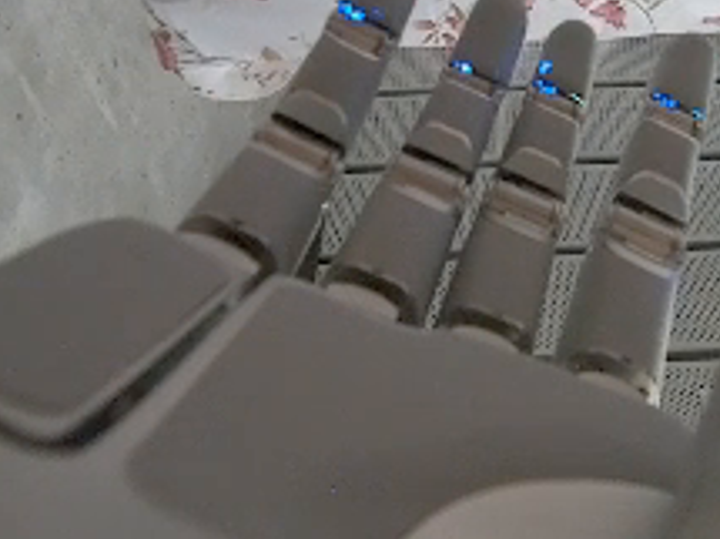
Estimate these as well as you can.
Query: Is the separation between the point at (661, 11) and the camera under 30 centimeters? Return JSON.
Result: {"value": false}
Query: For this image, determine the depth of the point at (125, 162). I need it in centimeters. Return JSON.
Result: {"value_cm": 89.8}
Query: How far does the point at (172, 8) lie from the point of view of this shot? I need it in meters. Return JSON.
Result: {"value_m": 0.636}
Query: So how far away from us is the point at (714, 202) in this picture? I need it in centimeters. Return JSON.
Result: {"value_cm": 132.1}
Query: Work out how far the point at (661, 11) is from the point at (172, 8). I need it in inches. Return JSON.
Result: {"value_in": 15.7}
